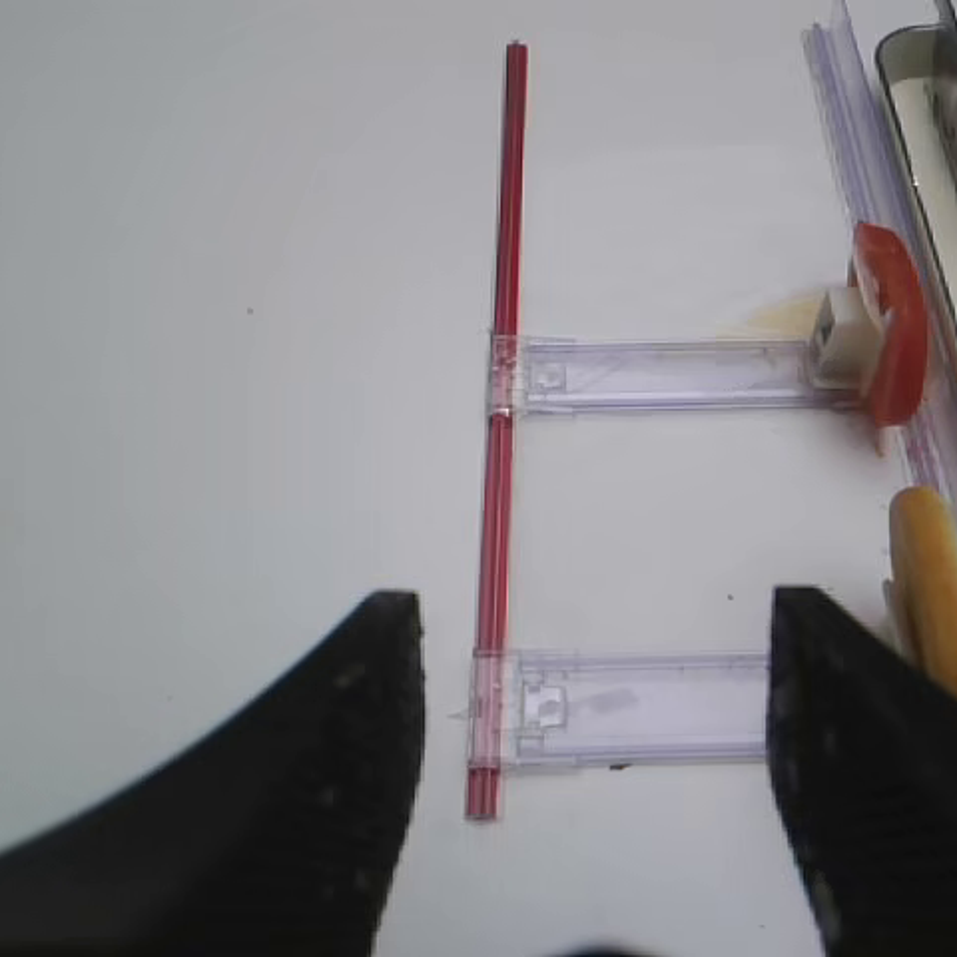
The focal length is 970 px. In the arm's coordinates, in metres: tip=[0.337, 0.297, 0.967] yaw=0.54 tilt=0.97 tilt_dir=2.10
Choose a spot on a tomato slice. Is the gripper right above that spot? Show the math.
Tomato slice: at (882, 260)
Where the gripper would land: (579, 915)
Offset right in the picture: about 0.109 m
Offset up in the picture: about 0.205 m
Picture right, in the arm's axes = (cos(yaw), sin(yaw)) = (cos(0.54), sin(0.54)) = (0.858, 0.514)
Picture up, in the arm's axes = (-sin(yaw), cos(yaw)) = (-0.514, 0.858)
Move = offset right * picture right + offset up * picture up = 0.109 * (0.858, 0.514) + 0.205 * (-0.514, 0.858) = (-0.012, 0.232) m
Target = tip + move = (0.337, 0.297) + (-0.012, 0.232) = (0.325, 0.529) m
Distance to move = sqrt((-0.012)^2 + 0.232^2) = 0.232 m
Lined up (within 0.02 m)? 0.232 >= 0.02, so no
